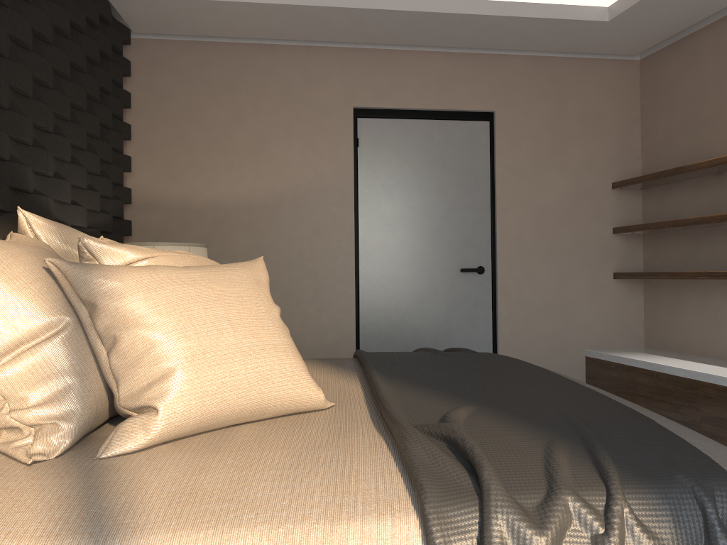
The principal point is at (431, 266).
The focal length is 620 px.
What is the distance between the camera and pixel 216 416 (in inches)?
49.3

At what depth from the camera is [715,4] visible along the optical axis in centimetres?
366

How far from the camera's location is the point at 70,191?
2996 mm

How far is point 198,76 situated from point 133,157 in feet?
2.23

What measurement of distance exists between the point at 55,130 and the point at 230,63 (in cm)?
152

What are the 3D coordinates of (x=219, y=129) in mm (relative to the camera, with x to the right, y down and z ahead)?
(-1411, -907, 4138)

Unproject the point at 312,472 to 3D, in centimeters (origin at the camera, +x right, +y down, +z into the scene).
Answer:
(-21, 36, 109)

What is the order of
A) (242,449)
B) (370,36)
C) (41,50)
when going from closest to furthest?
(242,449) < (41,50) < (370,36)

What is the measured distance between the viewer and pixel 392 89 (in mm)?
4318

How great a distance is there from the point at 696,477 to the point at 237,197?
11.9 ft

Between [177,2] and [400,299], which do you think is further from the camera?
[400,299]

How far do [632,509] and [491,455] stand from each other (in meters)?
0.25

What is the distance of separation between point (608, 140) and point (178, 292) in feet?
12.6

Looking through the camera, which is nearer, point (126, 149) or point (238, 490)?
point (238, 490)

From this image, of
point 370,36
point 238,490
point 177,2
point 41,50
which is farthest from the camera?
point 370,36

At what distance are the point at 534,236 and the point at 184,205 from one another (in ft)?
7.84

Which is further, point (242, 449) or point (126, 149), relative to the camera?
point (126, 149)

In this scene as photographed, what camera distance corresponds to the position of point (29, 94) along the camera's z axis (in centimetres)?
256

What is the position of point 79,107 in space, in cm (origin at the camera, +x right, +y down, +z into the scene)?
(-177, -80, 313)

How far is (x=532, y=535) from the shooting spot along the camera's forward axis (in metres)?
0.94

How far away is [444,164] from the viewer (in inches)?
174

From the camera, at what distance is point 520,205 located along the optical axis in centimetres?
444

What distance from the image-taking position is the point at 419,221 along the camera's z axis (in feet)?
14.4
